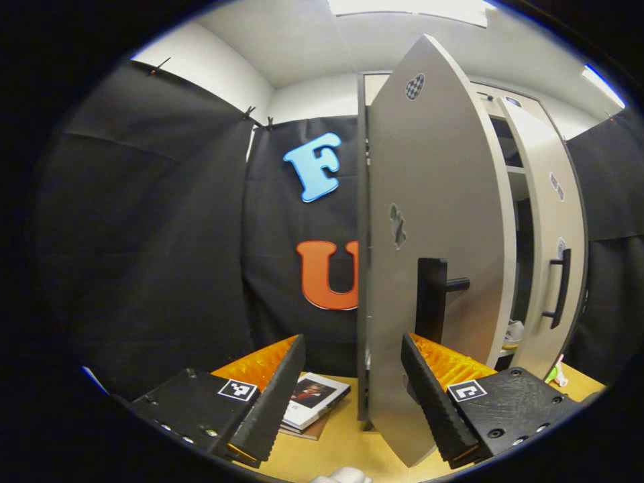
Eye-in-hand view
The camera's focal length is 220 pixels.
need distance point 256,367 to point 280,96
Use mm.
2101
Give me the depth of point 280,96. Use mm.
1477
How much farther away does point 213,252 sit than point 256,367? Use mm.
680
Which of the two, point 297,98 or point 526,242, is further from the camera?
point 297,98
